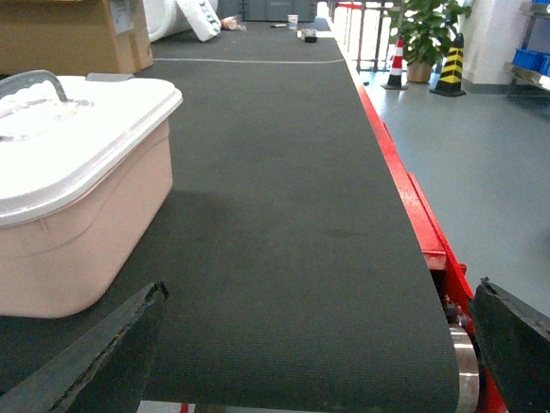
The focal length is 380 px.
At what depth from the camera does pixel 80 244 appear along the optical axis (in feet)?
1.087

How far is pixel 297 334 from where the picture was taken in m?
0.360

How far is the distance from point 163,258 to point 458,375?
1.082 ft

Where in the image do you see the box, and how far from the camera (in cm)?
[57, 246], 30.9 cm

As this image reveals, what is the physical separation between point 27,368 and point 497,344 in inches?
15.49

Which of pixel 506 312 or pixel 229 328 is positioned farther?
pixel 229 328

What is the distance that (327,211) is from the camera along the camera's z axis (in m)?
0.537

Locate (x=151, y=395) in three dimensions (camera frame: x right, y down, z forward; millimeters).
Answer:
(-114, 176, 352)

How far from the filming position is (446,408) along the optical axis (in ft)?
1.079

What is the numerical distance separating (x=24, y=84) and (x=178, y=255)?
240 mm

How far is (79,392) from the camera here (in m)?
0.070

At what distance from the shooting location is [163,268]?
0.434 metres

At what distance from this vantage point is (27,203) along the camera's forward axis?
0.269 m

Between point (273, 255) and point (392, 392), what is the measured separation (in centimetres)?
19.4

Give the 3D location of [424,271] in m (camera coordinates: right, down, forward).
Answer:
(0.170, 0.074, 0.425)

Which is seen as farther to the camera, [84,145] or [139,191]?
[139,191]

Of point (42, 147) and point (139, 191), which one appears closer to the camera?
point (42, 147)

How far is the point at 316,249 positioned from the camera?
462 mm
